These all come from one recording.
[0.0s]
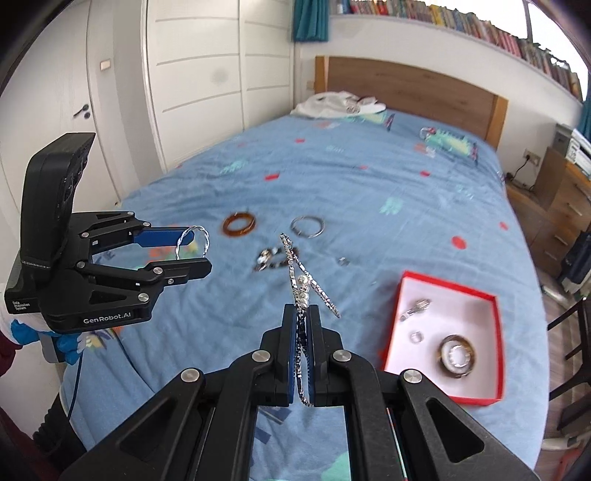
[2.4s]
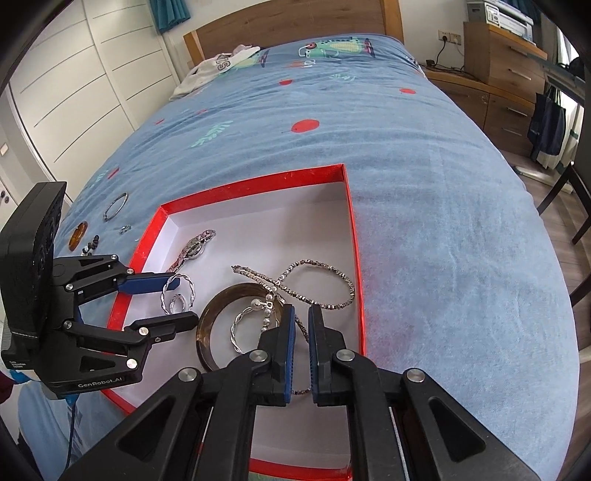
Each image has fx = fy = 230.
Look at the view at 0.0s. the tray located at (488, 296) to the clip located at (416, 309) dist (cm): 15.6
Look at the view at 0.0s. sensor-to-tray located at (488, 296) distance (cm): 31.1
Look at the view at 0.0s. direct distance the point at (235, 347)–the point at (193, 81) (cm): 143.1
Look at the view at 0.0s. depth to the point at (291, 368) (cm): 7.8
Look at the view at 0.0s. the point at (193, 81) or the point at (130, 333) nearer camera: point at (130, 333)
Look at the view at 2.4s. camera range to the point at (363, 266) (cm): 15.5
